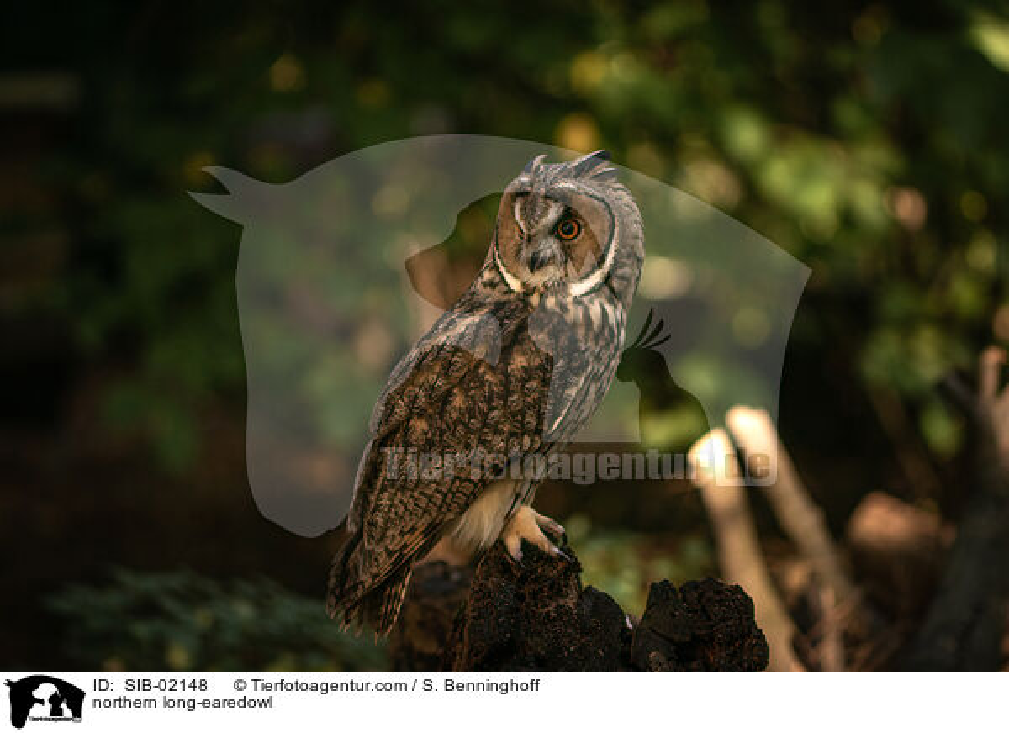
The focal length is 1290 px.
[request] How far into the scene is the owl, counting from the camera (m)? No need to be exact.
[reply] 0.87 metres.
[request] how far is it the owl @ <493, 387> to the point at <449, 501>
Report lengths in m. No need to be exact.
[reply] 0.09 metres.
[request] So how far is the point at <407, 389> from the point at <532, 185> (m)? No need to be exact.
[reply] 0.16 metres.
[request] distance camera the point at <562, 357>
Report lengths in m. No need to be exact.
[reply] 0.86 metres.
[request] Could you check if the point at <532, 185> is closer to the camera than 1.5 metres? Return a boolean.
[reply] True
[request] What's the distance to the point at <449, 501> from the camera position (m)? No need to be exact.
[reply] 0.88 metres.
[request] Report the depth value at the point at <407, 389>. Report lengths in m. No need to be exact.
[reply] 0.87 metres.
